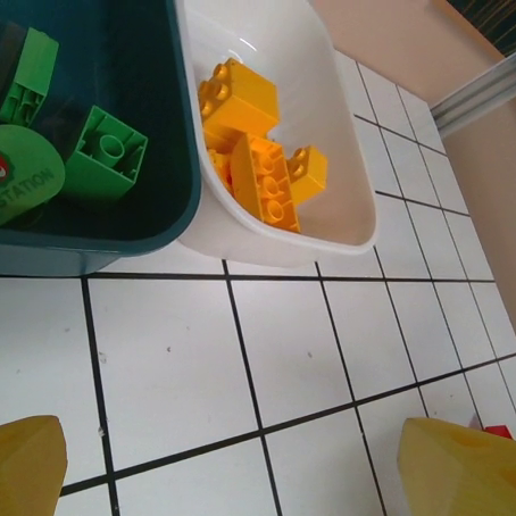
Query: If a grasp were aimed at the exact centre of this view, on which side of the green lego at (26, 96) would the gripper close, right or left?
Result: right
Query: After rotating the image a quarter turn to the right, would the green lego at (26, 96) sit below or above the orange-yellow brick at (258, 169)?
Result: above
